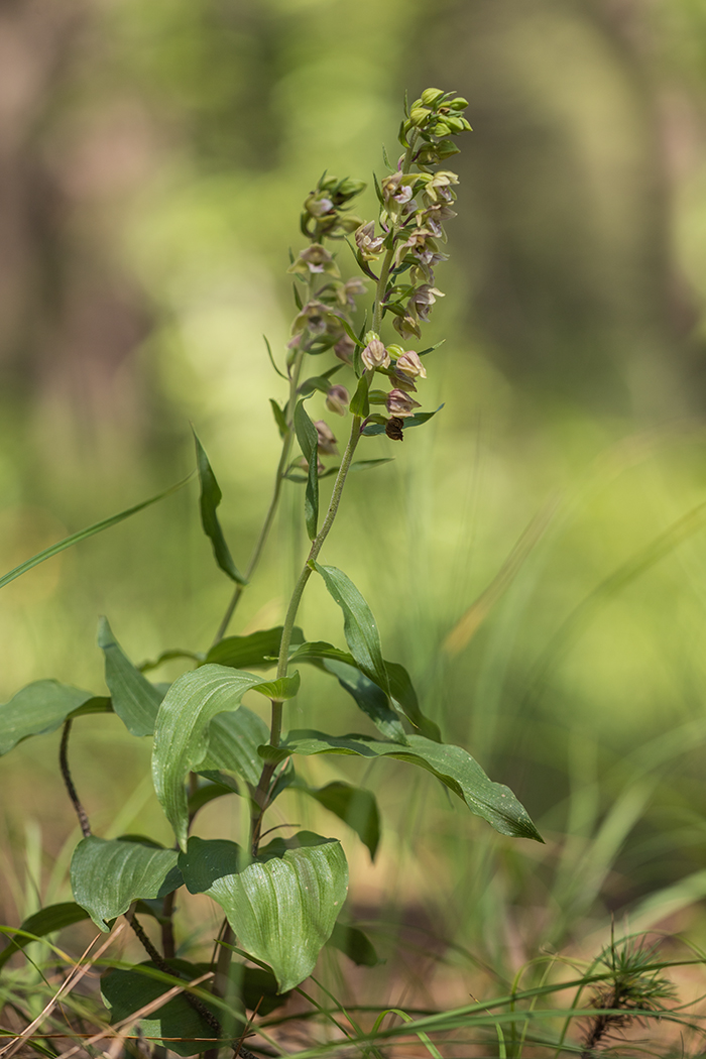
1. Camera distance of the green leaf at [434, 763]?
341 mm
2. How much farther from the viewer is the spot at [323, 271] than the plant stem at [292, 618]?
73 mm
3. Camera distance of the spot at [89, 874]?
344 mm
